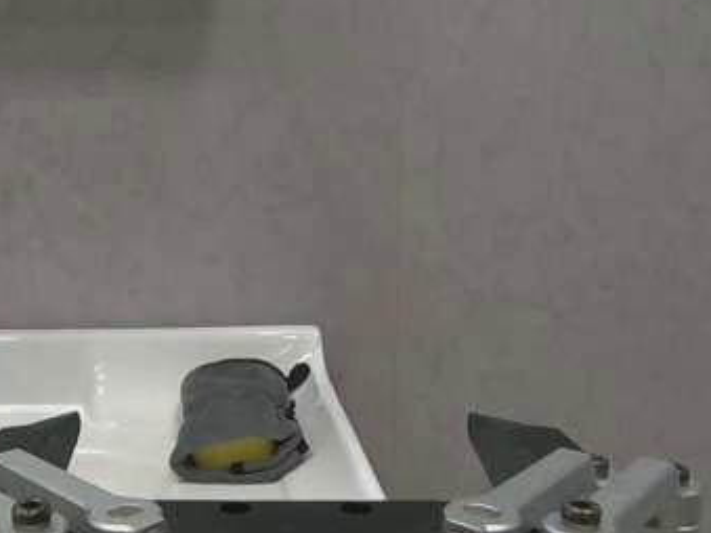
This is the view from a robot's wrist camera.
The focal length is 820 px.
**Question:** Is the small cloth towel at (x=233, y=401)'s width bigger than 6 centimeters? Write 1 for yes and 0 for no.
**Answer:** 1

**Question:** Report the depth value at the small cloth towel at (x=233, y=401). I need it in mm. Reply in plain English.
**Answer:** The small cloth towel at (x=233, y=401) has a depth from the camera of 654 millimeters.

